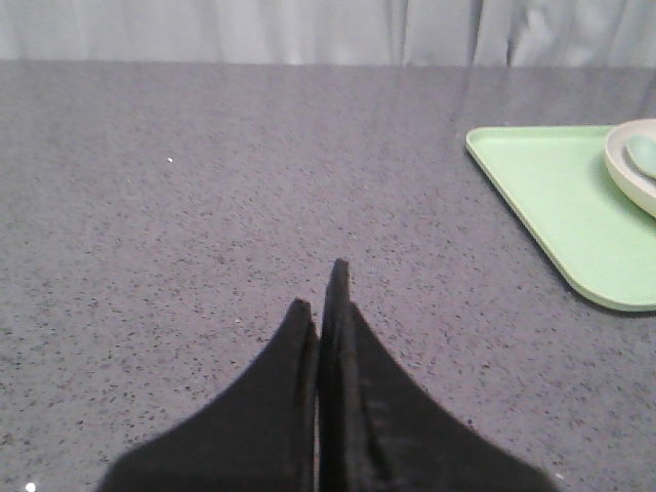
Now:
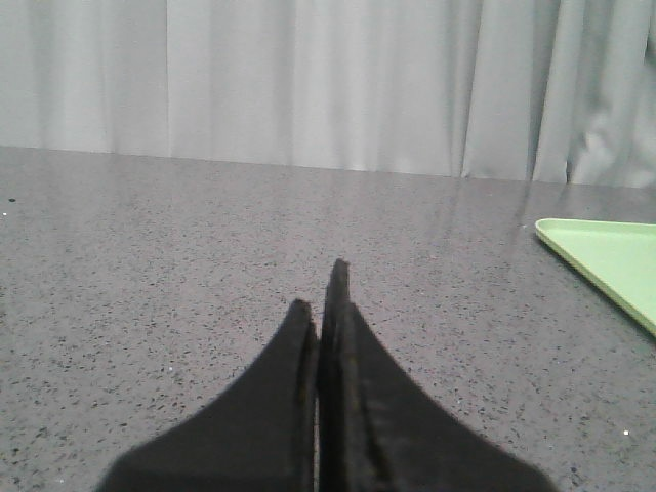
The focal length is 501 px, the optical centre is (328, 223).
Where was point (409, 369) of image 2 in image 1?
hidden
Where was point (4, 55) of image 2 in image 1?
out of view
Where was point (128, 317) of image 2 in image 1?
[69, 299]
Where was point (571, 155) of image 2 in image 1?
[512, 34]
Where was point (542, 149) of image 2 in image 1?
[484, 30]
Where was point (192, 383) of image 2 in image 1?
[139, 372]
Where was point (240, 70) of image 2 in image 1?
out of view
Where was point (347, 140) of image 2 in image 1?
[281, 32]
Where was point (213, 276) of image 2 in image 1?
[149, 235]
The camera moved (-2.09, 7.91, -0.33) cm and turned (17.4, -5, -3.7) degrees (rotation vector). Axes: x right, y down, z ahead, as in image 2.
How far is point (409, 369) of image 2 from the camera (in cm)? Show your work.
In image 1: hidden, so can't triangulate
Depth ≈ 28.6 cm
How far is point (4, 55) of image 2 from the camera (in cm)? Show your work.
In image 1: out of view, so can't triangulate
Depth ≈ 70.8 cm
